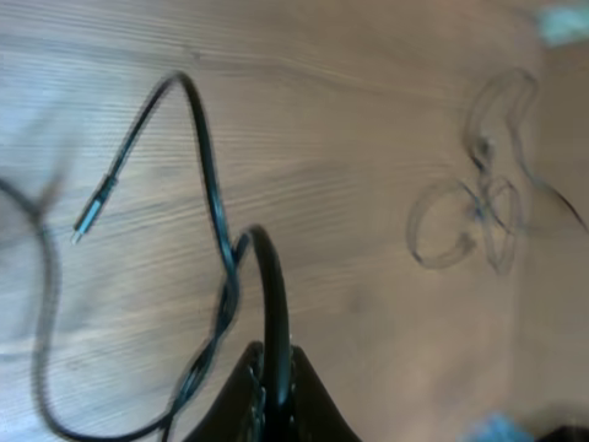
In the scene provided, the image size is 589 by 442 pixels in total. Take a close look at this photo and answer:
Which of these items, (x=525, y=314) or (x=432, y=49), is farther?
(x=525, y=314)

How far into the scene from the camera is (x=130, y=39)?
0.998 ft

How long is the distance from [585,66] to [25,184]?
904 millimetres

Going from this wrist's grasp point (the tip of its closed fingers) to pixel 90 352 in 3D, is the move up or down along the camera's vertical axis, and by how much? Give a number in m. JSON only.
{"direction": "down", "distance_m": 0.073}

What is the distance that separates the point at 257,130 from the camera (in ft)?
1.281

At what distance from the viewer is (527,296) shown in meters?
0.861

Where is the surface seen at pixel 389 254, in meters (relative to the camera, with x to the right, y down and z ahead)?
(0.130, 0.046, 0.555)

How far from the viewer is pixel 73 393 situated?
310 millimetres

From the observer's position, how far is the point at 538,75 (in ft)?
2.590

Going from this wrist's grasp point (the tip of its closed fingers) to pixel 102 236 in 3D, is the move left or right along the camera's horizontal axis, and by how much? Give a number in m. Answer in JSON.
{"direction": "left", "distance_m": 0.148}

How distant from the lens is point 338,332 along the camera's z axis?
0.505 metres

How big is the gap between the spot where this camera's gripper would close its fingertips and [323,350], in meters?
0.419

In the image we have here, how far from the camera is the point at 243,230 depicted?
1.294ft

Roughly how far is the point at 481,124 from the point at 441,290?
28.2cm

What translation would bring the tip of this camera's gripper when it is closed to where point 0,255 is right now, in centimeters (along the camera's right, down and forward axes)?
(-20.0, -1.0, 17.2)

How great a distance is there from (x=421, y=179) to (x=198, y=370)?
395mm

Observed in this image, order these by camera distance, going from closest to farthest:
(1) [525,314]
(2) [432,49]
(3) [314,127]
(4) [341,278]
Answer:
1. (3) [314,127]
2. (4) [341,278]
3. (2) [432,49]
4. (1) [525,314]

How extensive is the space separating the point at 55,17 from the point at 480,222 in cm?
67.8

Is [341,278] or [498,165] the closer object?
[341,278]

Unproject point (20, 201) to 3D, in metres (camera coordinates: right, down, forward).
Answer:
(-0.193, -0.013, 0.271)

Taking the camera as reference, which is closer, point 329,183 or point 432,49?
point 329,183

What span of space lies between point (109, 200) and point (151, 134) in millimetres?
64

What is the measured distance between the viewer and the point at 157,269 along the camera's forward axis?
0.343 metres

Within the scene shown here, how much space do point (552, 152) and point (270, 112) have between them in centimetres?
66.7

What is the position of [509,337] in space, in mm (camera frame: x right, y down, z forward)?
(461, 249, 867)

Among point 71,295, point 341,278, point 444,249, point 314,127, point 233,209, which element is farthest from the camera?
point 444,249

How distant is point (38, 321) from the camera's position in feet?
0.943
